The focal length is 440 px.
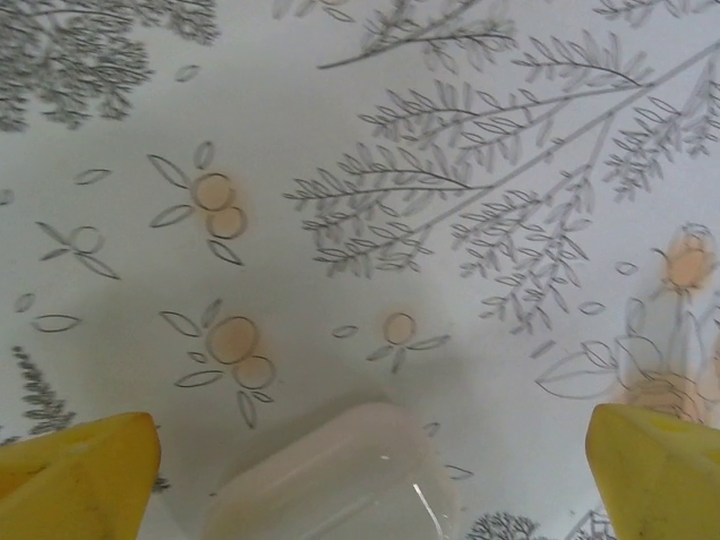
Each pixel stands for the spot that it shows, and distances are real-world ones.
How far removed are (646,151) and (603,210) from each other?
0.071 ft

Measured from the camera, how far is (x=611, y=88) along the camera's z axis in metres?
0.123

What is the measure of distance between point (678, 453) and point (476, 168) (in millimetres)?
78

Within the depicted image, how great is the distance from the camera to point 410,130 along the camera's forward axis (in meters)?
0.115

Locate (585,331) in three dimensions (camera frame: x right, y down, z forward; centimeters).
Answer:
(6.6, 1.8, 12.7)

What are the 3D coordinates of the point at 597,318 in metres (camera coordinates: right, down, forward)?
(0.069, 0.014, 0.127)

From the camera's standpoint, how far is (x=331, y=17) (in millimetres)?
110

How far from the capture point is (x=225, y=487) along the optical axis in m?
0.114

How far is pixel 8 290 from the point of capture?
10.3 centimetres

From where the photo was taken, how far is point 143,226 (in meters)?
0.107

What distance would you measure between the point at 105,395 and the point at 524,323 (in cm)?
11.1

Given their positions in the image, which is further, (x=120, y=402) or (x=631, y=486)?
(x=120, y=402)

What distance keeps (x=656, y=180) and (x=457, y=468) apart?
101 millimetres

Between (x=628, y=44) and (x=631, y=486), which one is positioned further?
(x=628, y=44)

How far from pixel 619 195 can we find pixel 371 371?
0.087 meters

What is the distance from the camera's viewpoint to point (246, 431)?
0.374 feet

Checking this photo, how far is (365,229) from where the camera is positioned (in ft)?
0.377

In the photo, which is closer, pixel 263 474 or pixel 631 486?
pixel 631 486

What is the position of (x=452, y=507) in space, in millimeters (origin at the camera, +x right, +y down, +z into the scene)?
(26, 68, 125)

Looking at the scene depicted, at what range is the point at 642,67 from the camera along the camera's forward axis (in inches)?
4.87

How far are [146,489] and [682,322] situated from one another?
0.151 metres
